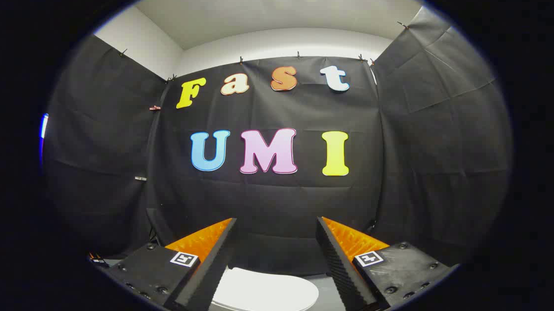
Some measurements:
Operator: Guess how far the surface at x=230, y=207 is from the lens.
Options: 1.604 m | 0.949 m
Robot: 0.949 m
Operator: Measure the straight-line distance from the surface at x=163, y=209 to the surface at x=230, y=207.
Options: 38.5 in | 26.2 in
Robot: 26.2 in
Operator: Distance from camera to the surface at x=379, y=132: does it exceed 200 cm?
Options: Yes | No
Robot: No
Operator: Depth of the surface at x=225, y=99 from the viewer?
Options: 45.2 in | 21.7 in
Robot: 45.2 in
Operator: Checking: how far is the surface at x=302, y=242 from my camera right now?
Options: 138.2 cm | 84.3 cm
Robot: 84.3 cm
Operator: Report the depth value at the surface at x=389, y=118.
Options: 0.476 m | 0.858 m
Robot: 0.858 m
